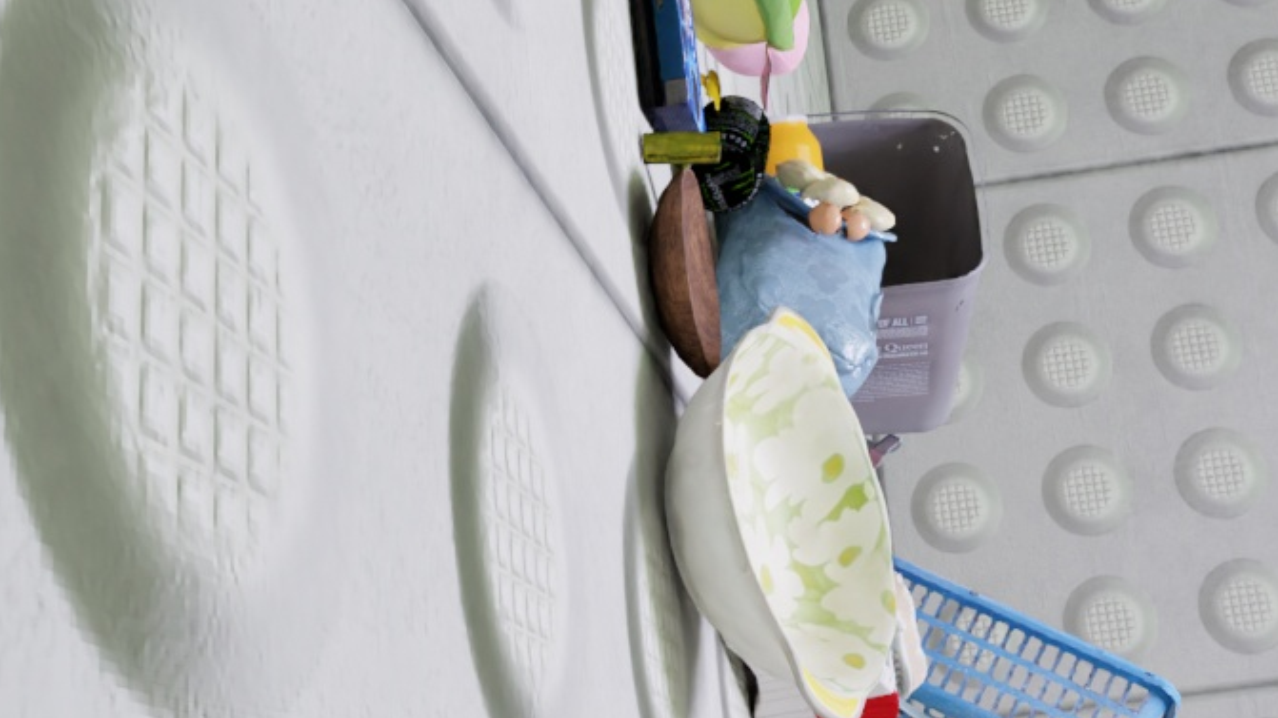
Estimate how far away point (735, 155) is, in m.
1.081
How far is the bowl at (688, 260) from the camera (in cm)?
91.5
